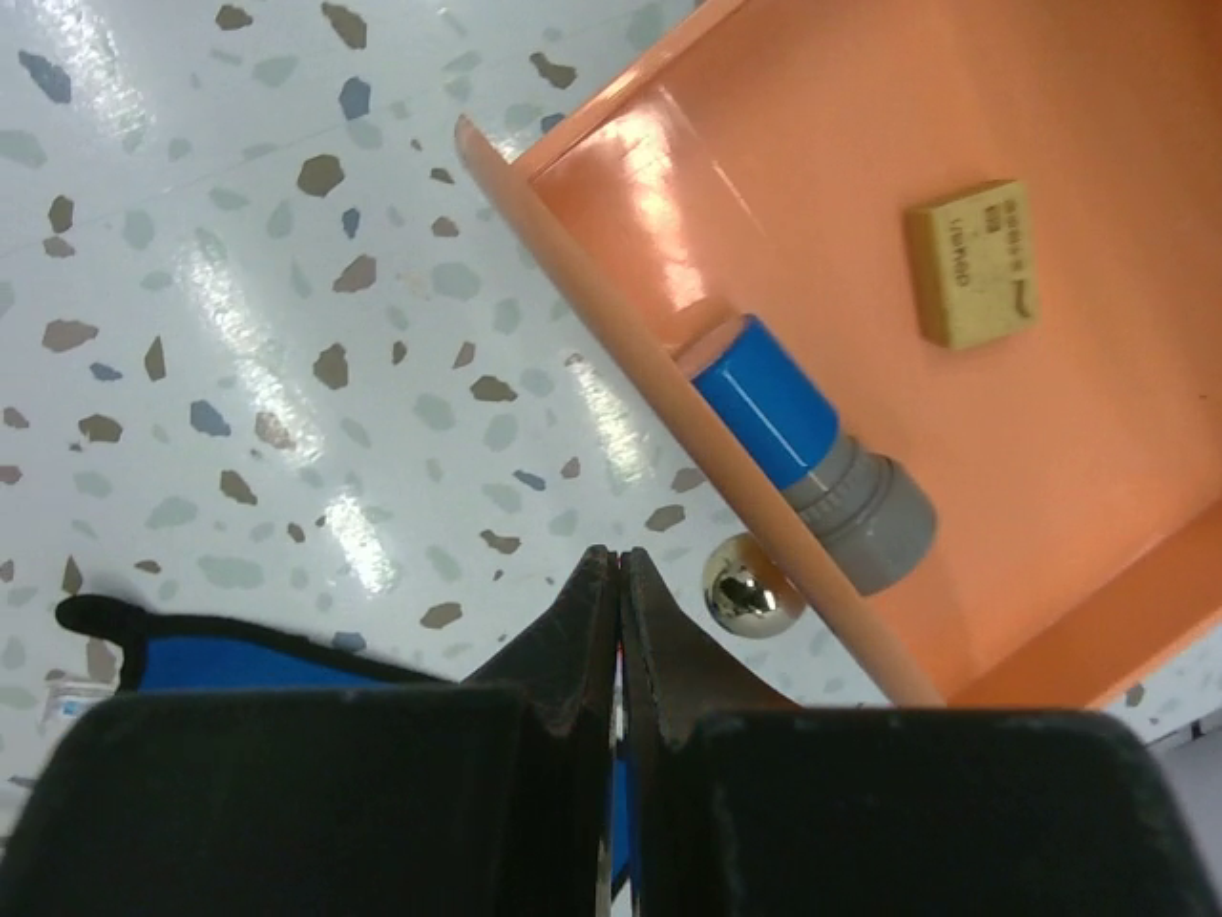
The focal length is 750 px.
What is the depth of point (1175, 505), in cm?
20.6
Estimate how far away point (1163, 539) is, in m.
0.209
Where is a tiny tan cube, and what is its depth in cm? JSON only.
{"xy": [969, 239], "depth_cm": 16.2}
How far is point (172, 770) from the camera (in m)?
0.031
